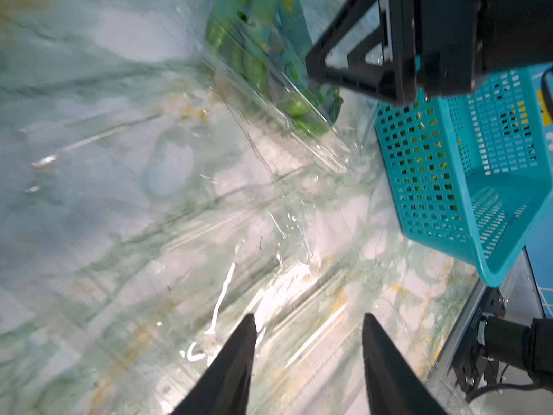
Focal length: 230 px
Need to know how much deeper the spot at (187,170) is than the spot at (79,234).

Around 29mm

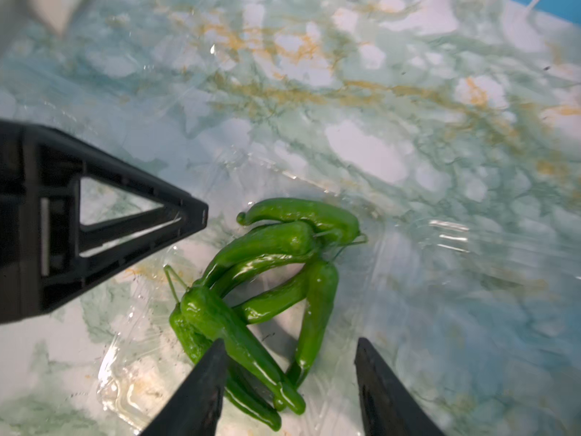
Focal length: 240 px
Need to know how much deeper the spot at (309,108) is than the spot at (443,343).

Around 57mm

